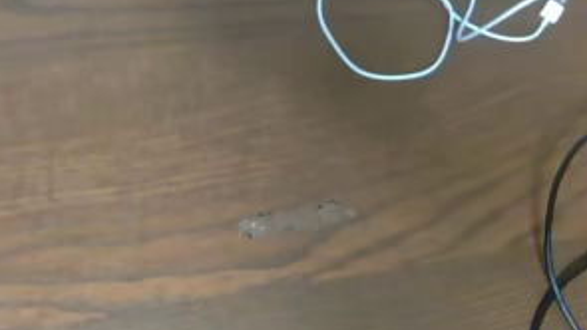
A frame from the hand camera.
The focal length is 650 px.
Between pixel x=136, y=213 and pixel x=213, y=213, how far is it (mm)?
54 millimetres
Given 200 millimetres, is pixel x=213, y=213 nearer the camera than that? Write 1 for yes and 0 for no.
0
Is pixel x=30, y=327 set back farther from the camera than pixel x=391, y=62? Write 1 for yes and 0 for no.
0
